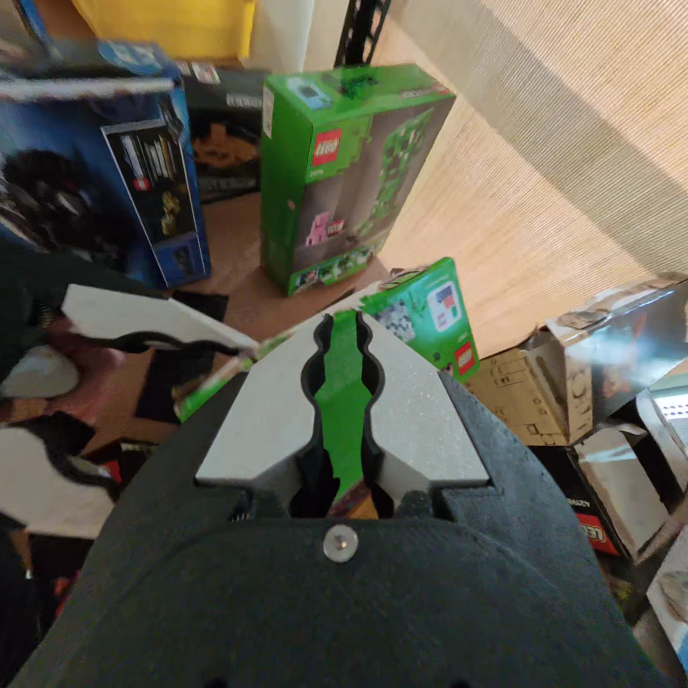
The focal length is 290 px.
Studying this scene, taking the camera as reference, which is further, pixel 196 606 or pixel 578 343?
pixel 578 343

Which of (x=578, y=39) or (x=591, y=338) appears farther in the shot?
(x=578, y=39)

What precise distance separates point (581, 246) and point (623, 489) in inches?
10.87

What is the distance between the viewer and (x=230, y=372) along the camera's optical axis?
0.151 m

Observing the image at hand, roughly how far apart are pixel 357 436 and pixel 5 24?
442 millimetres

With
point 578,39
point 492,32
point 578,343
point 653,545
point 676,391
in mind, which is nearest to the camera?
point 578,343

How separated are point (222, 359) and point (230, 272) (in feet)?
0.473

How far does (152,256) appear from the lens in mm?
340

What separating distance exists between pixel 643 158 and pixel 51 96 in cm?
48.7

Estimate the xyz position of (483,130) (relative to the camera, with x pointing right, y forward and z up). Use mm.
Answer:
(174, 360, 266)

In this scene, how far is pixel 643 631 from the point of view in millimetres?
187

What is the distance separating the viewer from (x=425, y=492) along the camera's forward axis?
0.063 meters

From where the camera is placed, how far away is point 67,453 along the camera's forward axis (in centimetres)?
13.5

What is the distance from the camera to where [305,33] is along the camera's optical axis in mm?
501

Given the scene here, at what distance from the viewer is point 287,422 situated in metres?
0.076

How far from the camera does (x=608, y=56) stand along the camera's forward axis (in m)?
0.263

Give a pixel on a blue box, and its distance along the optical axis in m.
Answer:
(111,178), 0.242 m

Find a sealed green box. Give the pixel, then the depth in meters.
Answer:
(335, 178), 0.313 meters

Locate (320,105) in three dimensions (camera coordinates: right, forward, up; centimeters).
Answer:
(-2.1, 25.7, 21.3)
